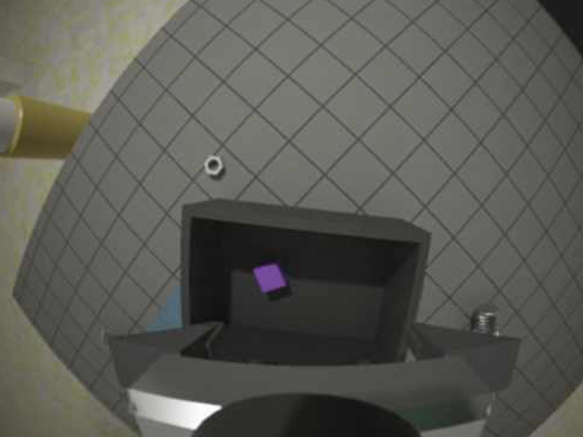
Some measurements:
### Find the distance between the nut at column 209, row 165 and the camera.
Around 27.3 cm

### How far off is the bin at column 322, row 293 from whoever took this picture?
Around 27.6 cm

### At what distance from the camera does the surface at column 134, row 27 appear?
Around 93.9 cm

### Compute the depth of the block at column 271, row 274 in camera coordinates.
Around 25.5 cm

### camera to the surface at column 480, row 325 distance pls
Around 24.0 cm

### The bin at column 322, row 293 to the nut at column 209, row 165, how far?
Around 15.9 cm

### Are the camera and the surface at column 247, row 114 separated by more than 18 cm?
Yes

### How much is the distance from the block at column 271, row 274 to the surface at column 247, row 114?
Around 14.6 cm

